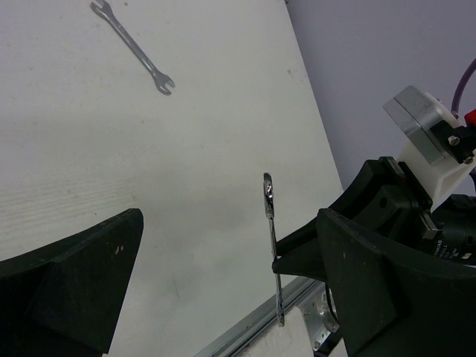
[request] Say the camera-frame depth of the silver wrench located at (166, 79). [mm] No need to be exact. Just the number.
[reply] 430
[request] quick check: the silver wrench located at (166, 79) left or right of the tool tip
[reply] left
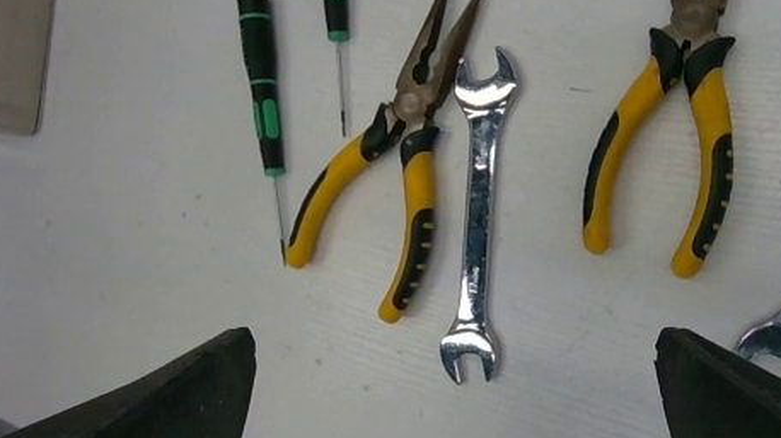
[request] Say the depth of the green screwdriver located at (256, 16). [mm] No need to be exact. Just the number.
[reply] 351
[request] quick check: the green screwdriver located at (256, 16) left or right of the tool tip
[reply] left
